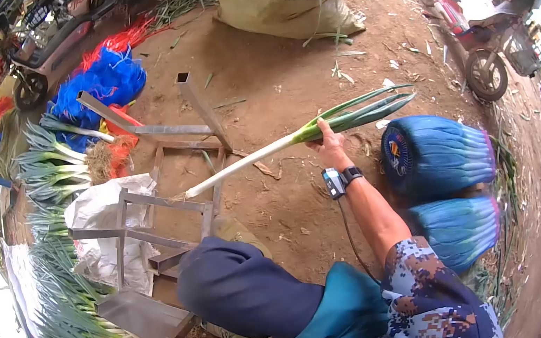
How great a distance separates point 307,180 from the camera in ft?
2.565

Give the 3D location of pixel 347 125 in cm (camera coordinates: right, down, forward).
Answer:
(22.2, -12.8, 59.1)

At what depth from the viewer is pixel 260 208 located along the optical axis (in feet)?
2.504

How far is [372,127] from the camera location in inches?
32.91

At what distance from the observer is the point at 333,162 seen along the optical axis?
51.1cm

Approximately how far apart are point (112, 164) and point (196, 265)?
2.438 feet

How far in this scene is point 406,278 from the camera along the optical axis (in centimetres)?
21.8

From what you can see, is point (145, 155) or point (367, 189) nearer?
point (367, 189)

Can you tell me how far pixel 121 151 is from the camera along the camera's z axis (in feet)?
2.543

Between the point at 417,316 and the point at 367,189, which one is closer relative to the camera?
the point at 417,316

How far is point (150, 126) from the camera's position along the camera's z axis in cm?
64.1

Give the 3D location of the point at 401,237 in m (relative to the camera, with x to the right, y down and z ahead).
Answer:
(0.237, 0.121, 0.321)

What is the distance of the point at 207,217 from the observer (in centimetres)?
56.8

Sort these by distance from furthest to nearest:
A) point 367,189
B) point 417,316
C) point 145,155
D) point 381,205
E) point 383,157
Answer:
point 145,155
point 383,157
point 367,189
point 381,205
point 417,316

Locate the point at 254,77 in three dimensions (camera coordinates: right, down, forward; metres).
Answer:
(-0.070, -0.402, 0.879)

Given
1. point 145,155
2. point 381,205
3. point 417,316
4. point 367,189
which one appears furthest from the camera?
point 145,155

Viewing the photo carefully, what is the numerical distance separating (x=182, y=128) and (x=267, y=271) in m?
0.510

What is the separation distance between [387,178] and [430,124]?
10.95 inches

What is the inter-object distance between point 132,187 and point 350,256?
0.866m

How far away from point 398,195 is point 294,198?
398 mm

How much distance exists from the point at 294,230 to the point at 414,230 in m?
0.423

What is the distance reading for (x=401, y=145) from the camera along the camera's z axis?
2.052 ft
